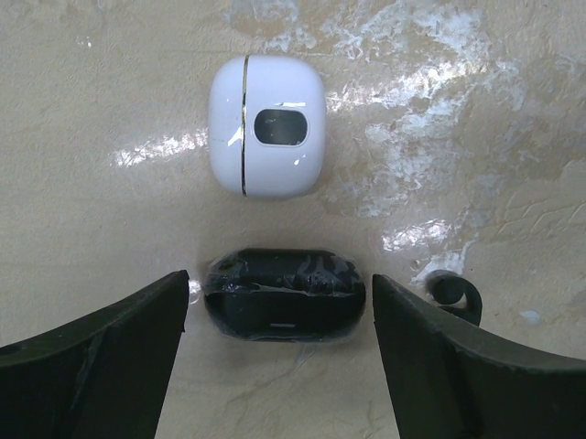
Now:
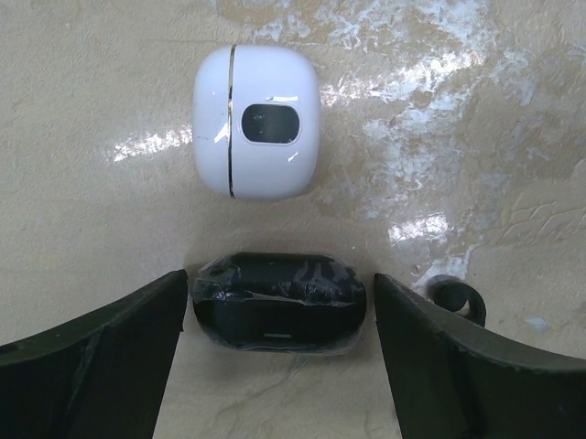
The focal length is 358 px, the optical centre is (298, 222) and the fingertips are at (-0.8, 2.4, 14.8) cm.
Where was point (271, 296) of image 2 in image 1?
[276, 288]
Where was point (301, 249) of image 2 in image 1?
[306, 245]
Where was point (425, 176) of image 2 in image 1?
[423, 176]
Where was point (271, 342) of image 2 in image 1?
[277, 332]
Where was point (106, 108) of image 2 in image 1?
[127, 113]
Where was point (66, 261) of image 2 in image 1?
[86, 256]
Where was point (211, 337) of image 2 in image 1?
[220, 328]
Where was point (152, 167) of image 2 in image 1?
[168, 168]
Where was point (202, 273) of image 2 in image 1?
[212, 267]
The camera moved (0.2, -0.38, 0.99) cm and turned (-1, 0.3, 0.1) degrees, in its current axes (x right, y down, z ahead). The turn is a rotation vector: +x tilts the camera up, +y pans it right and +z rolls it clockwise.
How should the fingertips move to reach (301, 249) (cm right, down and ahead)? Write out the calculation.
Same point in image 1: (306, 245)
Lens distortion: small
Without the rotation = (306, 245) rotated by (1, -0.3, -0.1) degrees = (304, 239)
Parallax in y = 239 - 249 = -10 px
Pixels from centre = 239 - 222 = 17 px
Depth = (focal length · move down - pixels from centre · move ahead) / parallax = (358 · (-0.38) - 17 · 0.99) / (-10) = (-136.04 - 16.83) / (-10) = -152.87 / (-10) = 15.3 cm
Right of the camera = (x - centre x) · depth / focal length = (301 - 298) · 15.3 / 358 = 0.1 cm
Down from the camera = (y - centre y) · depth / focal length = (249 - 222) · 15.3 / 358 = 1.2 cm
From the fingertips = (right, down, depth) - fingertips = (0.1, 1.2, 15.3) - (-0.8, 2.4, 14.8) = (0.9, -1.2, 0.5) cm
Would the fingertips close on that exact spot? maybe
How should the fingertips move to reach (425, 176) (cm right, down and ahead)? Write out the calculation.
Same point in image 1: (423, 176)
Lens distortion: small
Without the rotation = (423, 176) rotated by (1, -0.3, -0.1) degrees = (421, 170)
Parallax in y = 170 - 176 = -6 px, too small to triangulate
Depth by eye ≈ 14.3 cm
Right of the camera = (x - centre x) · depth / focal length = (425 - 298) · 14.3 / 358 = 5.1 cm
Down from the camera = (y - centre y) · depth / focal length = (176 - 222) · 14.3 / 358 = -1.8 cm
From the fingertips = (right, down, depth) - fingertips = (5.1, -1.8, 14.3) - (-0.8, 2.4, 14.8) = (5.9, -4.2, -0.5) cm
Would the fingertips close on that exact spot? no
